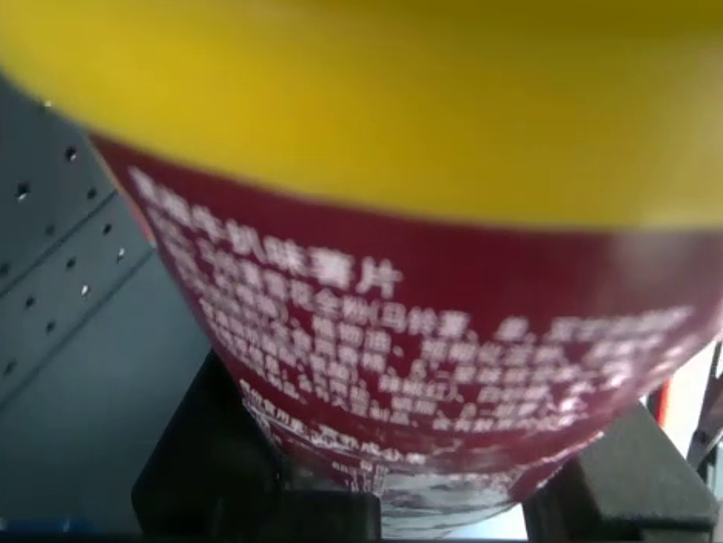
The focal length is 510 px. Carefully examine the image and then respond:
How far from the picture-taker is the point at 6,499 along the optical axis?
0.706 feet

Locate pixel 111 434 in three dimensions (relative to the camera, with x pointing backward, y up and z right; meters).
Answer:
(-0.237, -0.078, -0.119)

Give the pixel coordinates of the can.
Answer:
[446, 350]

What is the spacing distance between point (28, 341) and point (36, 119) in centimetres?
10.6

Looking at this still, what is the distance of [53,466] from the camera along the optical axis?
225 mm

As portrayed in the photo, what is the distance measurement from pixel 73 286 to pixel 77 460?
0.083 m

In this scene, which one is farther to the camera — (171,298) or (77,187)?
(171,298)

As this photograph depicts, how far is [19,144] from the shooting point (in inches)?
7.37

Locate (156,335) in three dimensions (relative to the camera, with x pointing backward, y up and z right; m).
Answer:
(-0.266, -0.034, -0.109)

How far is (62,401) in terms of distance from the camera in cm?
24.1

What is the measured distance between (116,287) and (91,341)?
0.108ft

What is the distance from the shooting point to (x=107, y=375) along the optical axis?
0.824 feet

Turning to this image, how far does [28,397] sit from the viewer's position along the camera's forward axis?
0.786 feet

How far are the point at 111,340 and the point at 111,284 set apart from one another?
1.22 inches

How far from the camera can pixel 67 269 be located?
239mm

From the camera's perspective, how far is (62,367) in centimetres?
25.0
